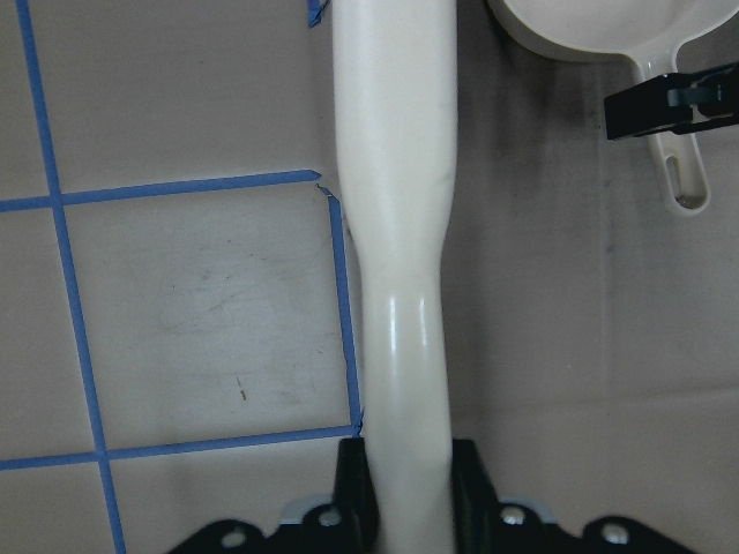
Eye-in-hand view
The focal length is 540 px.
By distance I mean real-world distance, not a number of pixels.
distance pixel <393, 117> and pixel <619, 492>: Close to 19.8 inches.
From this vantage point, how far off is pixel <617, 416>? About 19.9 inches.
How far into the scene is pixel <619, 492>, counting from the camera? Close to 20.4 inches.
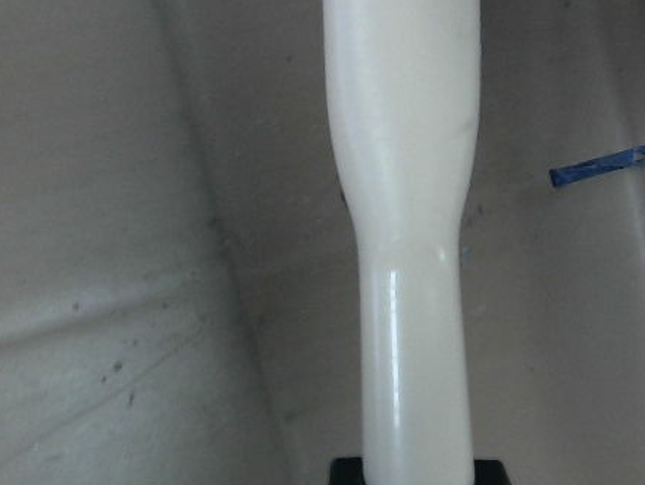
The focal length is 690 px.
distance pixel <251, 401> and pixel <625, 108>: Close to 10.0 inches.
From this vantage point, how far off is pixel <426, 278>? About 5.6 inches.
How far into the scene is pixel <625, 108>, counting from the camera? Close to 14.2 inches.
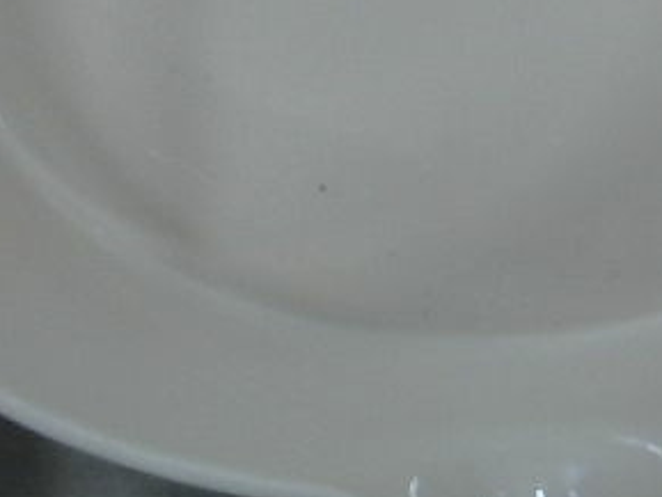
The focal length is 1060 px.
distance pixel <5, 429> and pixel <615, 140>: Close to 4.8 inches.
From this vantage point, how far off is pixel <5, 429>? About 8.0 inches.
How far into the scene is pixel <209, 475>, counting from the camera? Close to 6.0 inches.
